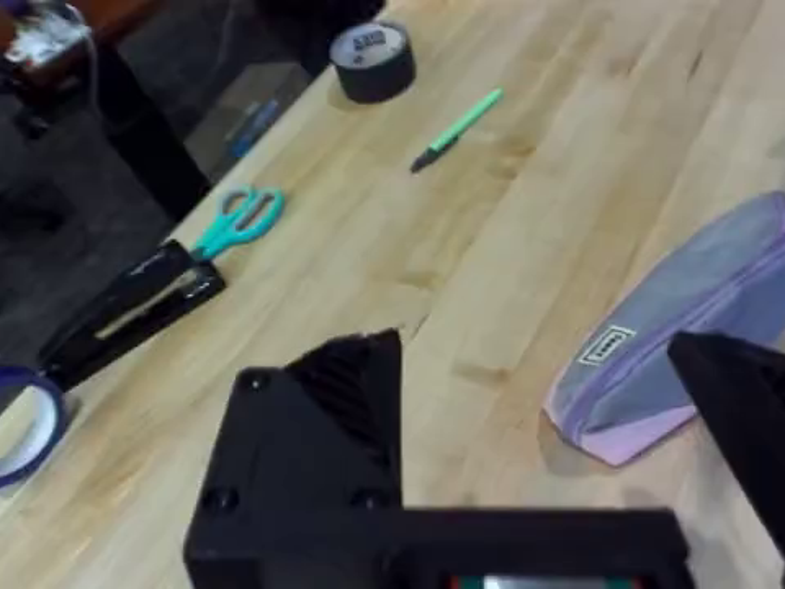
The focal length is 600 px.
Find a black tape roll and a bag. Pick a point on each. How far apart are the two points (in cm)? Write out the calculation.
Black tape roll: pixel (370, 51), depth ≈ 70.2 cm
Bag: pixel (730, 283), depth ≈ 38.8 cm
Difference across the image ≈ 37.7 cm
Depth difference = 70.2 - 38.8 = 31.4 cm
Straight-line distance = sqrt(difference across the image^2 + depth difference^2) = sqrt(37.7^2 + 31.4^2) = 49.1 cm
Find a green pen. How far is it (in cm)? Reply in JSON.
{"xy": [440, 146], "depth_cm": 62.4}
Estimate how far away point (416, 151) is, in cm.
64.1
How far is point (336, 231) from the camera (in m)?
0.598
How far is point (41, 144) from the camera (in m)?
2.465
